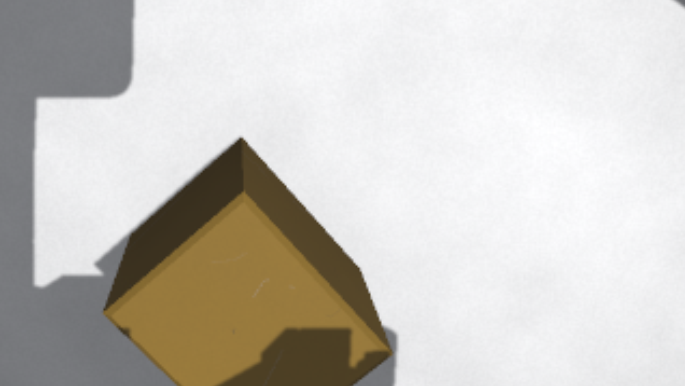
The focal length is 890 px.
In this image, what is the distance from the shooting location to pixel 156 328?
0.157 m

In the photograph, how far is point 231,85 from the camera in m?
0.196

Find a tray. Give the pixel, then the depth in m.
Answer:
(418, 74), 0.201 m

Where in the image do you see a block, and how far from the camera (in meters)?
(246, 302), 0.158 meters

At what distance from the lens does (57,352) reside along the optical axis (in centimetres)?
20.8

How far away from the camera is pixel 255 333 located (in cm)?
16.0

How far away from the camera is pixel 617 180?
21.2cm

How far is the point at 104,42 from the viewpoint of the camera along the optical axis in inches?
7.50
